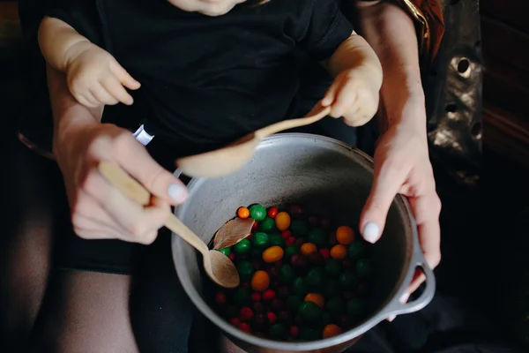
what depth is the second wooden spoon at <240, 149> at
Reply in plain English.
31.4 inches, roughly.

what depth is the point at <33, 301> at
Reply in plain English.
37.6 inches, roughly.

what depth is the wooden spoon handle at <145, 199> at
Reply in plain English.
28.8 inches, roughly.

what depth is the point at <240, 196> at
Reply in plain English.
37.7 inches, roughly.

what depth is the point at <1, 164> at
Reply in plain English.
40.0 inches, roughly.

